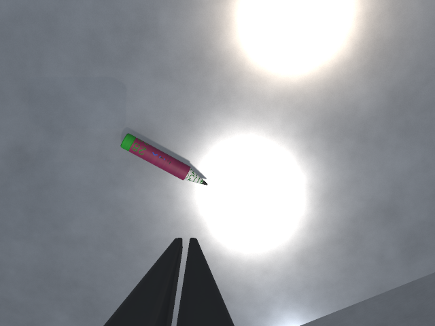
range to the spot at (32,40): 33.4cm
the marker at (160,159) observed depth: 35.7cm
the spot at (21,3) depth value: 32.4cm
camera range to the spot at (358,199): 39.3cm
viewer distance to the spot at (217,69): 34.5cm
